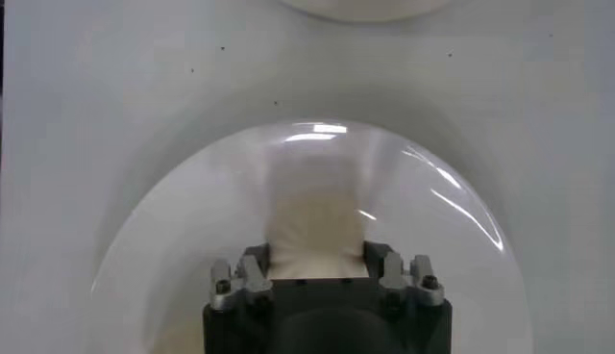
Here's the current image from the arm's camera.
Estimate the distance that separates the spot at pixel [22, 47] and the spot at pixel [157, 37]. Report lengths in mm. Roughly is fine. ~99 millimeters.
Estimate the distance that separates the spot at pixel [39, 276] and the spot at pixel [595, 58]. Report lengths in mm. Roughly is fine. ~495 millimeters.
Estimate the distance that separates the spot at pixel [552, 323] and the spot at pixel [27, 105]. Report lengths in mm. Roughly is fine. ~460 millimeters.
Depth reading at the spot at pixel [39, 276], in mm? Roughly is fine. ~232 millimeters.
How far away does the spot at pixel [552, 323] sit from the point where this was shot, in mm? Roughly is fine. ~269 millimeters.
